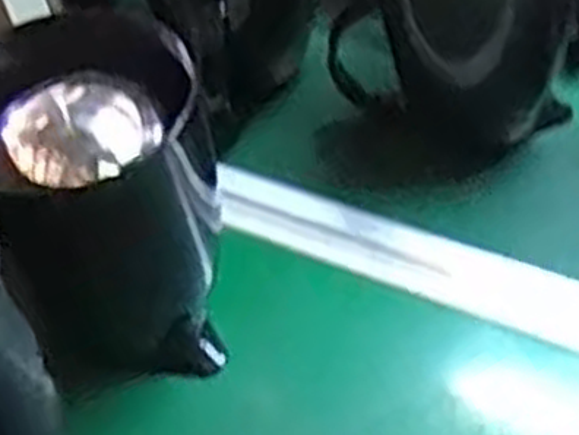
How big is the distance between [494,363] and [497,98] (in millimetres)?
187

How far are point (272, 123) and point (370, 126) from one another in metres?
0.097

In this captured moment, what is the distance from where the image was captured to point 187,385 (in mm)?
656

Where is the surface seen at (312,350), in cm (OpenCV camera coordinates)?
(1.4, 7.9, 65.6)

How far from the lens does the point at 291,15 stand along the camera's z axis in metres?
0.772

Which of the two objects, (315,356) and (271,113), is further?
(271,113)

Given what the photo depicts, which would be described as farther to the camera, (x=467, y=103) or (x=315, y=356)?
(x=467, y=103)

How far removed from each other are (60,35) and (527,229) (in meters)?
0.345

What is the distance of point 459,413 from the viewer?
2.046 feet

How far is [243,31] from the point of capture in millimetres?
777

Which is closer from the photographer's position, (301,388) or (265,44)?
(301,388)

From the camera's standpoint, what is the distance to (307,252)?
2.245 feet

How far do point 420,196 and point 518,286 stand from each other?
12.7cm

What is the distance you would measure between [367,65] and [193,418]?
10.00 inches

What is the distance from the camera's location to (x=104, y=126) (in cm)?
56.9

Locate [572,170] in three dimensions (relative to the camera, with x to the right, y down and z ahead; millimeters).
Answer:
(196, -32, 738)

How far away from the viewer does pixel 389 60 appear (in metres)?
0.720

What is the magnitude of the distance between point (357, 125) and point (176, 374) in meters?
0.209

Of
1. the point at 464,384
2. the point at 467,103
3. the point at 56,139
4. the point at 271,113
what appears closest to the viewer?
the point at 56,139

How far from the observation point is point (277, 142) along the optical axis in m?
0.815

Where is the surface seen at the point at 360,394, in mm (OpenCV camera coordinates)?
(42, 103, 641)

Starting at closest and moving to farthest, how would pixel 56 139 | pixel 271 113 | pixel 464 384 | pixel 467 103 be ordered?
pixel 56 139, pixel 464 384, pixel 467 103, pixel 271 113

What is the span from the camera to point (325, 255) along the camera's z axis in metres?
0.685
